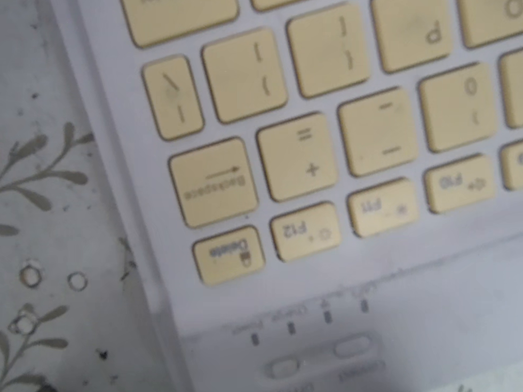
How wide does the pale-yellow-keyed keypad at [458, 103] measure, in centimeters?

1.6 cm

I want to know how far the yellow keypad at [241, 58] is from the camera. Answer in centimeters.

7.3 cm

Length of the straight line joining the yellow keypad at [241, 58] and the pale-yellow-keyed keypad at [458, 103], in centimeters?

4.8 cm

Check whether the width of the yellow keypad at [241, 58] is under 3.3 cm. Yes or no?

yes

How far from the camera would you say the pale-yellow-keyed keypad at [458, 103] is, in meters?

0.077 m

